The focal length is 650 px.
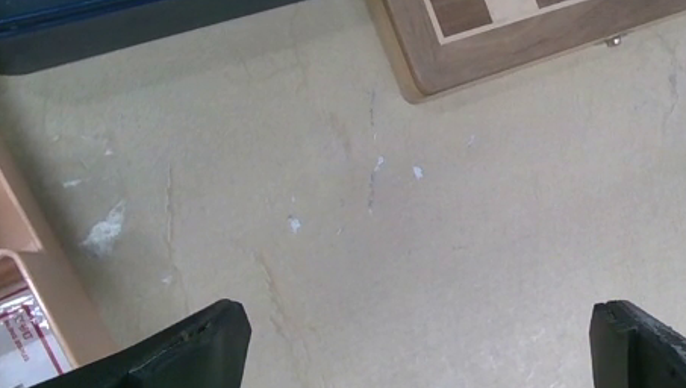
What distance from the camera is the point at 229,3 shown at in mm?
317

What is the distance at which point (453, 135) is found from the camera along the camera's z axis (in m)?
0.360

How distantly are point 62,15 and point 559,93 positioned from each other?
0.843 feet

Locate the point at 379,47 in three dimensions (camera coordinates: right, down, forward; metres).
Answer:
(0.021, -0.079, 0.355)

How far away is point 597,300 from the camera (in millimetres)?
370

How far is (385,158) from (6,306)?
0.595 ft

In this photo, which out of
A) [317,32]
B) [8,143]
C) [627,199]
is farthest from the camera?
[627,199]

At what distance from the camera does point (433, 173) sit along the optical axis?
356 millimetres

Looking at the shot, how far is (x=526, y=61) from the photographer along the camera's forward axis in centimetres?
34.7

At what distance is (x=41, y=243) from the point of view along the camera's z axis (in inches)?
10.90

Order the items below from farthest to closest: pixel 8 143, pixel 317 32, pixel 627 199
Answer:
pixel 627 199
pixel 317 32
pixel 8 143

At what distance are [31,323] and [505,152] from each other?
0.801 ft

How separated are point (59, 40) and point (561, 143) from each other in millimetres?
259

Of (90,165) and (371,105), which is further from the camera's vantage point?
(371,105)

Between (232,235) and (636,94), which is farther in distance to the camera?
(636,94)

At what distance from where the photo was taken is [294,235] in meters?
0.337

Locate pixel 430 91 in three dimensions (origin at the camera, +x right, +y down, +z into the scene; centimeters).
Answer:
(4.6, -5.3, 33.4)

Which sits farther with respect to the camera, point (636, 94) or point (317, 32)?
point (636, 94)

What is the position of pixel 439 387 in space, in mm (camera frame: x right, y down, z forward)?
(52, 104, 345)

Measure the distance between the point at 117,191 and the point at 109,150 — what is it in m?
0.019

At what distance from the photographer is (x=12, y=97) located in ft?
1.044

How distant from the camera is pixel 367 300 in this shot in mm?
342

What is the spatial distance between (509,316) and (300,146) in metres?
0.148
